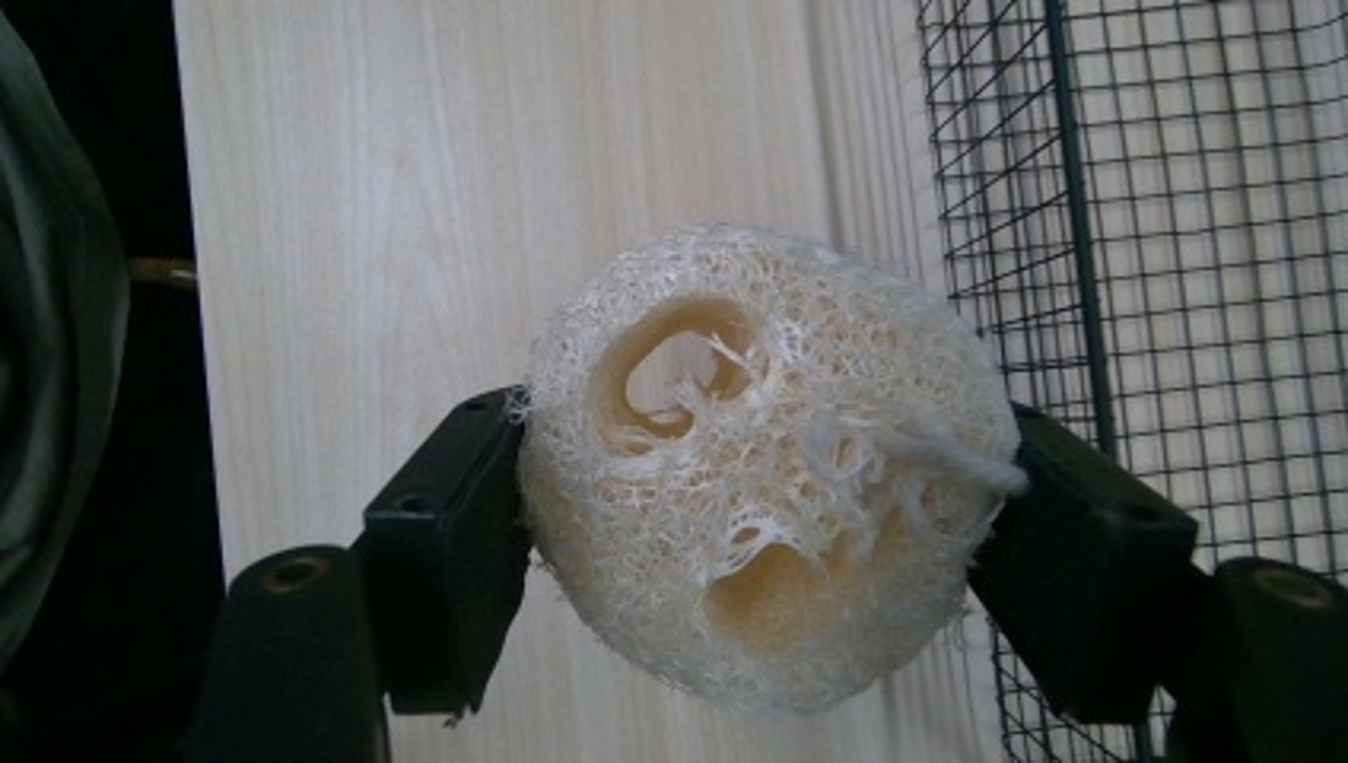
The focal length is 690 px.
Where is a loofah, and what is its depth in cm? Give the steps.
Pixel: (770, 475)
Endpoints: (531, 356), (966, 568)
Span in the image = √((966 - 531)² + (568 - 356)²) = 484 px
Real span ≈ 5.3 cm
Distance = focal length · real span / span in the image = 690 · 5.3 / 484 = 7.6 cm
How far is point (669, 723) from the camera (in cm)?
22.2
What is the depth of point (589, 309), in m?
0.075
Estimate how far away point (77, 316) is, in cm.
30.2
